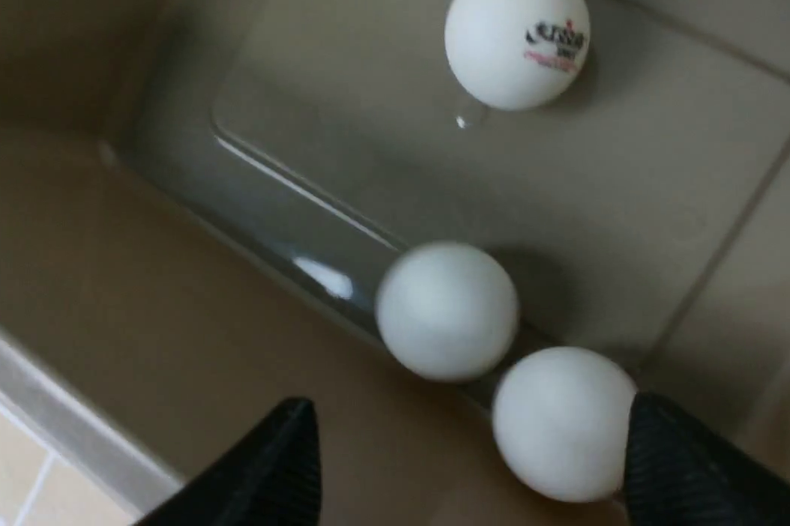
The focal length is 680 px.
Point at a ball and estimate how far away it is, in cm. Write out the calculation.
Location: (447, 306)
Edge pixels: (376, 311), (517, 311)
Apparent size = 517 − 376 = 141 px
Actual size ≈ 3.9 cm
Distance from the camera = focal length × actual size ÷ apparent size = 680 × 3.9 ÷ 141 = 18.8 cm
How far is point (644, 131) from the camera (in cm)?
20.2
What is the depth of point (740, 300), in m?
0.193
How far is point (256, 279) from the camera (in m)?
0.225
